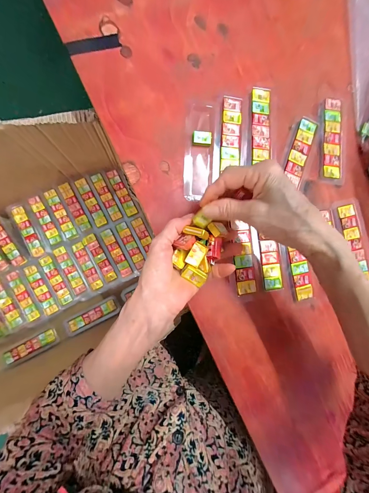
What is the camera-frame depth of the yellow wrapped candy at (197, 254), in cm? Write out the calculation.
Edge pixels: (202, 244), (190, 265)
Real size across the view ≈ 2.7 cm
Apparent size = √((202 − 190)² + (265 − 244)²) = 24 px
Focal length ≈ 230 px
Depth = focal length × real size ÷ apparent size = 230 × 2.7 ÷ 24 = 25.9 cm
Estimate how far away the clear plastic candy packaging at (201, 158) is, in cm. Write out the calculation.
Edge pixels: (202, 102), (196, 202)
Real size across the view ≈ 13.5 cm
Apparent size = √((202 − 196)² + (202 − 102)²) = 100 px
Depth = focal length × real size ÷ apparent size = 230 × 13.5 ÷ 100 = 31.1 cm
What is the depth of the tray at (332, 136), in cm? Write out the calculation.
Edge pixels: (331, 98), (331, 182)
Real size across the view ≈ 12.4 cm
Apparent size = 182 − 98 = 84 px
Depth = focal length × real size ÷ apparent size = 230 × 12.4 ÷ 84 = 34.0 cm
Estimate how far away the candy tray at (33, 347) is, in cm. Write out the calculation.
Edge pixels: (2, 361), (57, 334)
Real size across the view ≈ 14.6 cm
Apparent size = √((57 − 2)² + (361 − 334)²) = 61 px
Depth = focal length × real size ÷ apparent size = 230 × 14.6 ÷ 61 = 55.0 cm
